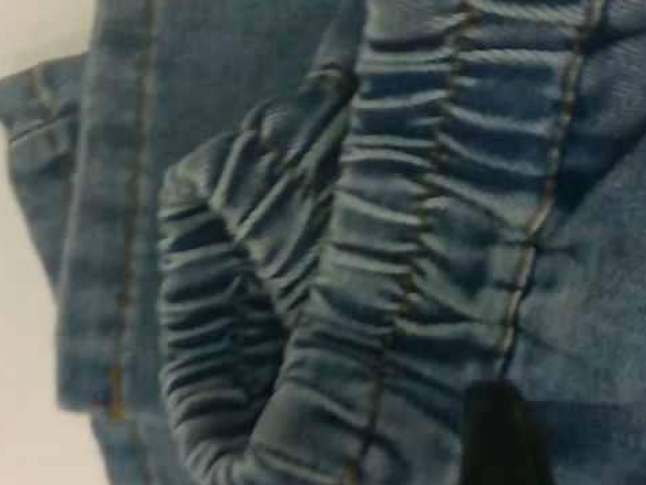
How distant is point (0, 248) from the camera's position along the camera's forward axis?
0.292 m

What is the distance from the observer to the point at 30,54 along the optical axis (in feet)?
0.914

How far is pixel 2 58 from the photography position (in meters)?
0.281

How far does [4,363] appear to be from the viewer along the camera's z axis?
300 millimetres

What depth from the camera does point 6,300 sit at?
295mm

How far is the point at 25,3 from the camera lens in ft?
0.899
